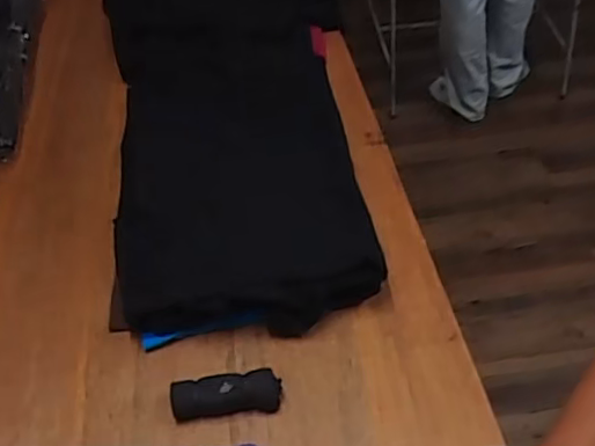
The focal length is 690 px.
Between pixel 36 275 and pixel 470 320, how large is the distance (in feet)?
4.002

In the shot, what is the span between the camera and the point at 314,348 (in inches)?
33.86

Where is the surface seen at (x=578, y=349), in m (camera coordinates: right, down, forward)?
(0.724, 0.328, 1.786)

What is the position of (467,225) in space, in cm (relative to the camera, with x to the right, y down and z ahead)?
(50.7, 0.9, 207.3)

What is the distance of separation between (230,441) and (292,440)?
0.070 metres

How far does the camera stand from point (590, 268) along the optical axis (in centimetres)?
199.0

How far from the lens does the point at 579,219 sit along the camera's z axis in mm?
2152

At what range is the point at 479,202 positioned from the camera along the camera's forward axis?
7.136ft

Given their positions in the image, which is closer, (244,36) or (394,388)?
(394,388)

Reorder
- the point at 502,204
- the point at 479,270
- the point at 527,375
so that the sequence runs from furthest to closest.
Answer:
the point at 502,204
the point at 479,270
the point at 527,375

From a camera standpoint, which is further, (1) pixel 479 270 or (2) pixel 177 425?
(1) pixel 479 270

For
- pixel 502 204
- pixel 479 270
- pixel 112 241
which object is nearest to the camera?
pixel 112 241

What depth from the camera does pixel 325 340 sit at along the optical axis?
867 mm

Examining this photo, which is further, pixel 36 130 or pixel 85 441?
pixel 36 130

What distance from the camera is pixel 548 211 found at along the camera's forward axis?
7.104 feet

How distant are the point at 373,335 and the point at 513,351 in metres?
1.026

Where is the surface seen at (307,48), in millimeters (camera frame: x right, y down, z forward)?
(17, -313, 1248)

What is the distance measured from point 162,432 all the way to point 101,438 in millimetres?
71

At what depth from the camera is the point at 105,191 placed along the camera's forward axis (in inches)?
40.37

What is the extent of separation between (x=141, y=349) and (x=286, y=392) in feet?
0.638

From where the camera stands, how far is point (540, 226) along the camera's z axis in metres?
2.123

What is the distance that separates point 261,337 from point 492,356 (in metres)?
1.058

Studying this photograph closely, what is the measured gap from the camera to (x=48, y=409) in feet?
2.668
